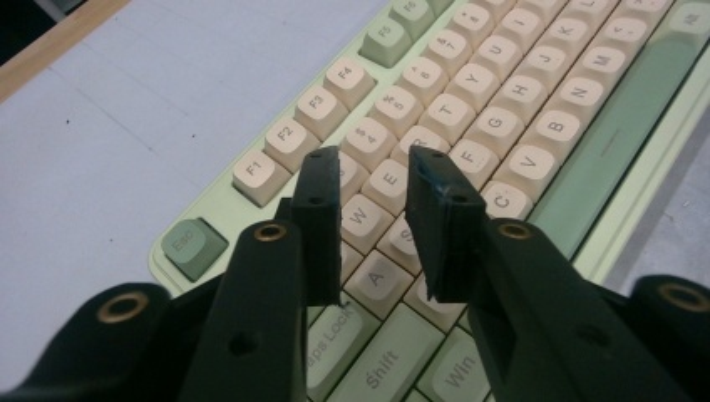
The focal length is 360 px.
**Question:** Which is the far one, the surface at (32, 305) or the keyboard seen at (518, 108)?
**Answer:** The surface at (32, 305).

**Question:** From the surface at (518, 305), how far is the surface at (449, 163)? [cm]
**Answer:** 4.6 cm.

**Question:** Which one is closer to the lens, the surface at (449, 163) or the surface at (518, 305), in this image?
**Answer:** The surface at (518, 305).

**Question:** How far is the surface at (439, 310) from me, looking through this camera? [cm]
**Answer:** 11.3 cm.

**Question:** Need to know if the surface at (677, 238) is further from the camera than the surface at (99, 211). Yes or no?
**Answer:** No.

